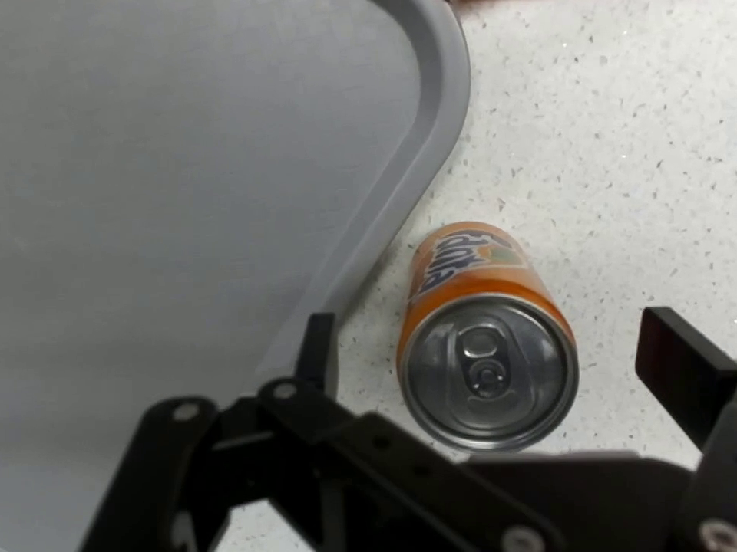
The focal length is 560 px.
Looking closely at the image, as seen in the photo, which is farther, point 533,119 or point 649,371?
point 533,119

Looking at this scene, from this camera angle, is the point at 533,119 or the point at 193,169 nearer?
the point at 533,119

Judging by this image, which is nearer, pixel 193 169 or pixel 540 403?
pixel 540 403

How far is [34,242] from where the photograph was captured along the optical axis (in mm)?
285

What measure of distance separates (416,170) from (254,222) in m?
0.083

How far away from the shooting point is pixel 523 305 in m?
0.163

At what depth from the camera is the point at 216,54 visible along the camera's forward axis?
24.9cm

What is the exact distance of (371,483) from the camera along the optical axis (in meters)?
0.083

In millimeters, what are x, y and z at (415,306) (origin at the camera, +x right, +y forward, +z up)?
(15, 181, -10)

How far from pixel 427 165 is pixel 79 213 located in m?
0.172

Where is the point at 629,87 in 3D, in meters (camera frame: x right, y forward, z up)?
(0.111, 0.236, 0.081)

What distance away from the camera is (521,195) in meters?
0.254

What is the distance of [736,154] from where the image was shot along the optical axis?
0.782 feet

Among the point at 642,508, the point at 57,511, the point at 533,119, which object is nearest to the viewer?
the point at 642,508

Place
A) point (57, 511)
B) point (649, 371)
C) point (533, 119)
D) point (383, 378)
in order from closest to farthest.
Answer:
point (649, 371), point (533, 119), point (383, 378), point (57, 511)

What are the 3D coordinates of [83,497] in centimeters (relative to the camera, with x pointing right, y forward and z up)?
(-16.4, 32.8, -12.8)

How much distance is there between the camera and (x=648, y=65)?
23.2cm

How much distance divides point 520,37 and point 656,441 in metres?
0.207

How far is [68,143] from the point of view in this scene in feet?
0.880

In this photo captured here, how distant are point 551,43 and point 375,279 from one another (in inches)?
5.15

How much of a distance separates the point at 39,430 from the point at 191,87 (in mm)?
209

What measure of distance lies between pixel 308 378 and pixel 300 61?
0.559ft

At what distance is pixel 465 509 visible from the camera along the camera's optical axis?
0.242ft
